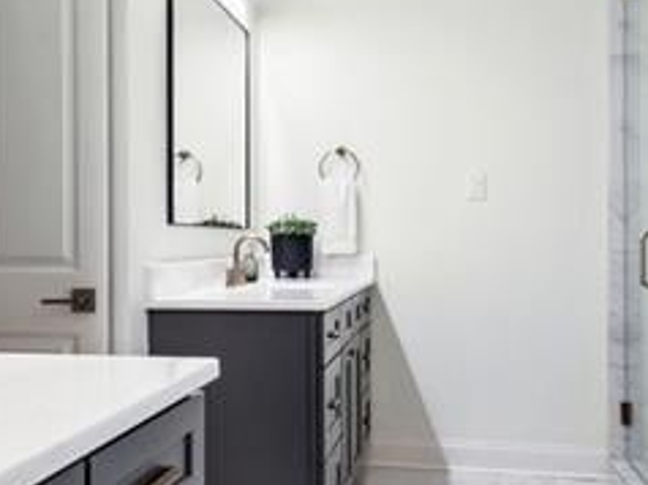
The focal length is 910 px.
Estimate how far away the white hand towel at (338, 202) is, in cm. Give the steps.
Endpoints: (338, 161), (338, 256)
Real span ≈ 39.9 cm
Apparent span = 256 - 161 = 95 px
Depth = focal length × real span / apparent span = 910 × 39.9 / 95 = 382.2 cm
